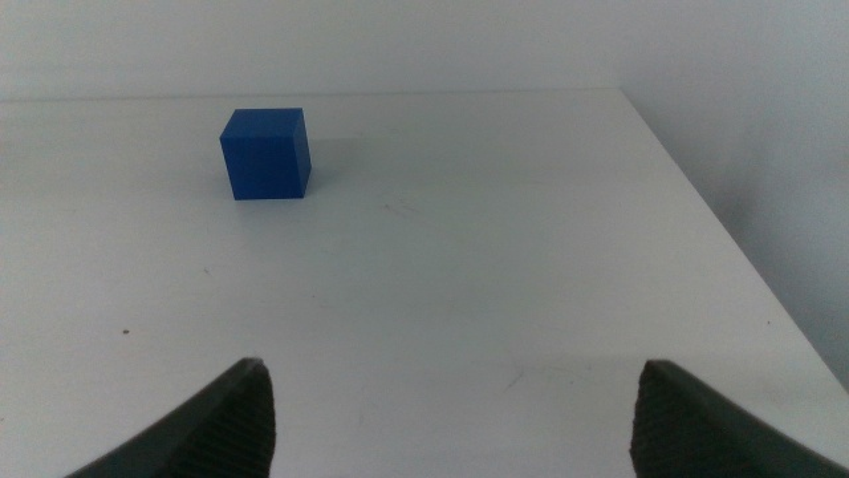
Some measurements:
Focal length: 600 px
From the jaws, how far left or right is the blue cube?
About 121 mm to the left.

what's the forward distance to the blue cube from the fingertips along the gripper's axis
Around 325 mm forward.

